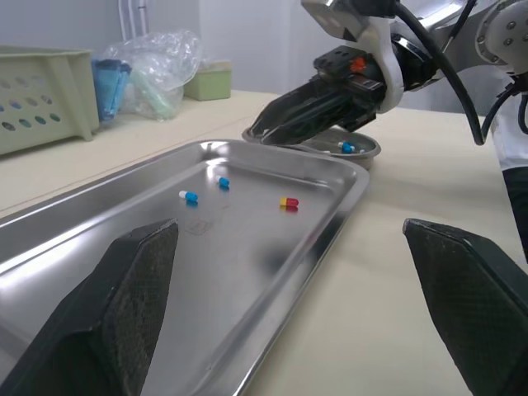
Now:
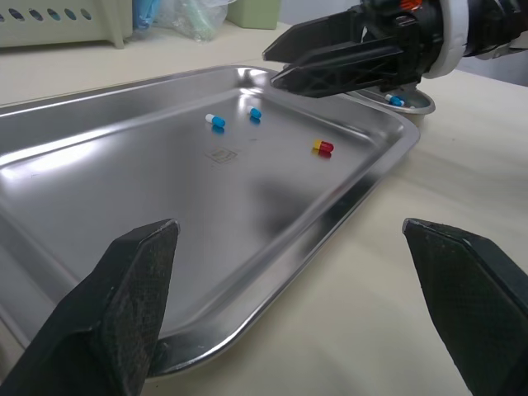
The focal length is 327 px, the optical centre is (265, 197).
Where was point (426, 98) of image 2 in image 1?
[372, 141]
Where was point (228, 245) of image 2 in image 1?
[218, 312]
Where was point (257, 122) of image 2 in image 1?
[227, 189]
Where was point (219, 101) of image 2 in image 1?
[189, 176]
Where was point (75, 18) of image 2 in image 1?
[45, 122]
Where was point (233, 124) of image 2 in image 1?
[205, 195]
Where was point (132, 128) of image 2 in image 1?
[111, 217]
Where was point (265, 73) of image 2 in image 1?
[226, 143]
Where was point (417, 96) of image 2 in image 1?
[364, 140]
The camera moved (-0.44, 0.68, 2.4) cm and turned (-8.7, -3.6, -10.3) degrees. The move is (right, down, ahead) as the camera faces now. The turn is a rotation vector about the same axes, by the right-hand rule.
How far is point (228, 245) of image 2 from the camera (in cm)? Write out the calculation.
In image 1: (218, 312)
Lens distortion: small
Without the rotation = (218, 312) rotated by (8.7, 3.6, 10.3) degrees = (226, 250)
Parallax in y = 250 - 245 = 5 px, too small to triangulate
Estimated depth ~ 16.6 cm
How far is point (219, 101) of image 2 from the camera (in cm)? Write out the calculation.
In image 1: (189, 176)
Lens distortion: small
Without the rotation = (189, 176) rotated by (8.7, 3.6, 10.3) degrees = (218, 114)
Parallax in y = 114 - 101 = 13 px
Pixels from centre = 114 - 197 = -83 px
Depth = (focal length * move down - pixels from centre * move ahead) / parallax = (327 * 0.68 - (-83) * 2.4) / 13 = (222.36 - (-199.2)) / 13 = 421.56 / 13 = 32.4 cm
